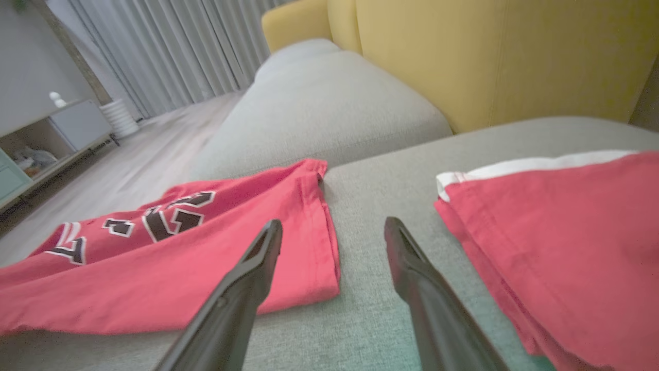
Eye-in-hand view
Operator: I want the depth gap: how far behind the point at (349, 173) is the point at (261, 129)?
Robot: 25.0 cm
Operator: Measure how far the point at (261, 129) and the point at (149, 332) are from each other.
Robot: 45.2 cm
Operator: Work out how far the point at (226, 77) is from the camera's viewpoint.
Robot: 316.2 cm
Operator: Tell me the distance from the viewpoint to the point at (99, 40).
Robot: 280.3 cm
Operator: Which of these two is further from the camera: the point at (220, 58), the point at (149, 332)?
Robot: the point at (220, 58)
